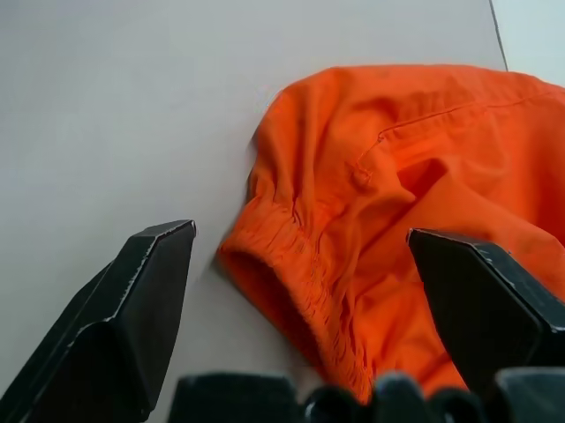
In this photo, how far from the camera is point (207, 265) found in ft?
0.393

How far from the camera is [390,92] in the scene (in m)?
0.144

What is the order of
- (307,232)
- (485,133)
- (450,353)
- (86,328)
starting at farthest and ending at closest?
(485,133) → (307,232) → (450,353) → (86,328)

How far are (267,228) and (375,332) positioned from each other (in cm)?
5.4

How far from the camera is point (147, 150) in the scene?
121mm

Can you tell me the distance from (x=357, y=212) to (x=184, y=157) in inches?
2.56

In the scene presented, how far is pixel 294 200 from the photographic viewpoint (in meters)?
0.116

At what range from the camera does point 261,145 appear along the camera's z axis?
4.87 inches

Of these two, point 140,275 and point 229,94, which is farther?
point 229,94

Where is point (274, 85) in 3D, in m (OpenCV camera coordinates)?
(-0.002, -0.056, 0.158)

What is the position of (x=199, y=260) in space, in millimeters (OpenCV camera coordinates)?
(-27, 17, 119)

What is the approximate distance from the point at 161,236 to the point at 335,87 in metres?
0.093

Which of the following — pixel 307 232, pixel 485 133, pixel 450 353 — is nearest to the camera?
pixel 450 353

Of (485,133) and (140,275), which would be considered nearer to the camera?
(140,275)

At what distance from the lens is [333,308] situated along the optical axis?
0.109 metres

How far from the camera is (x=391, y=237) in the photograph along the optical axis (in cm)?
12.4

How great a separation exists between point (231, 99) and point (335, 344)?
0.102m

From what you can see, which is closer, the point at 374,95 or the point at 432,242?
the point at 432,242

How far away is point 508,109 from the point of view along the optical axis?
185mm

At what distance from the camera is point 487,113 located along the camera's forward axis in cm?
17.1

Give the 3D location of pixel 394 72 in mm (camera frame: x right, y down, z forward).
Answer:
(50, -60, 153)

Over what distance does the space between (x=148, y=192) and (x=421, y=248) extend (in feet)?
0.287

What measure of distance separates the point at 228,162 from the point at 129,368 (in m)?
0.089
